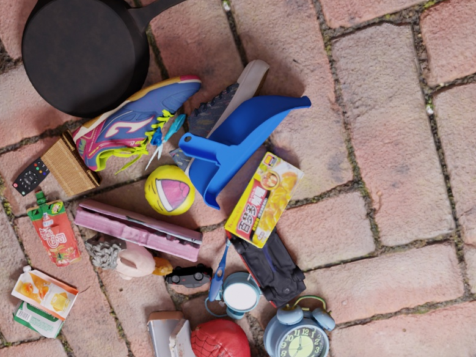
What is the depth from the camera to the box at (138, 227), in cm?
102.0
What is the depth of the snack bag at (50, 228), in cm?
108.4
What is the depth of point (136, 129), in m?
0.906
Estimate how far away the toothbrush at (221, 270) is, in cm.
104.3
